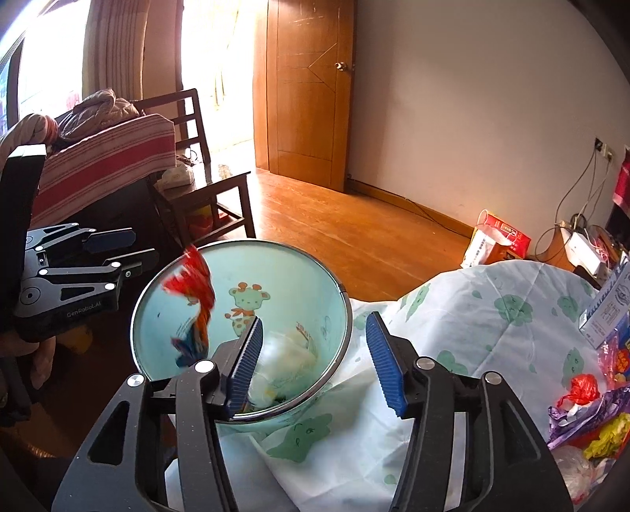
(1) Figure out whether point x=347, y=401 or point x=339, y=308 is nearer the camera. Tell me briefly.
Solution: Point x=347, y=401, by the look of it.
(2) Figure out whether point x=352, y=278 or point x=327, y=283 is nearer the camera. Tell me briefly.
Solution: Point x=327, y=283, by the look of it.
(3) Figure out whether point x=237, y=300 or point x=214, y=379 is nearer the camera. Tell me briefly.
Solution: Point x=214, y=379, by the look of it.
(4) At what distance from the camera does point x=238, y=272 appear, in centimetres? Tell me briefly.
Solution: Depth: 32.4 cm.
(5) In three-dimensional space, how far apart are point x=352, y=278 and point x=339, y=308, in centimetres? Tell me briefly.
Solution: Straight line: 92.1 cm.
(6) Estimate the real-world distance between point x=237, y=300 and point x=214, y=379. [centimetres] Answer in a sentence.
Solution: That's roughly 29.3 cm.
(7) What distance is there between point x=238, y=272 and point x=347, y=401, in centimetres? Tell me briefly.
Solution: Approximately 21.9 cm.
